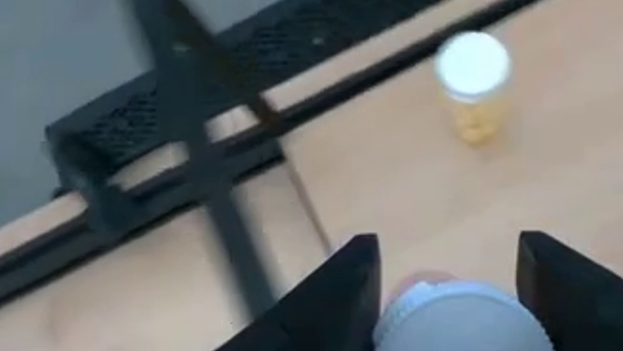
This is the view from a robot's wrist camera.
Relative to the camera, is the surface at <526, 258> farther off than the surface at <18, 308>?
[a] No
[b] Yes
a

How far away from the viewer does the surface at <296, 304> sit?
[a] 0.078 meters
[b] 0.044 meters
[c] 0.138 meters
a

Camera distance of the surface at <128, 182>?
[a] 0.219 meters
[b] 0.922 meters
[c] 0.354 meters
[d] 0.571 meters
c

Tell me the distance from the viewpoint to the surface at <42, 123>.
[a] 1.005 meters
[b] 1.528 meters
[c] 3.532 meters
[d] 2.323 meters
b

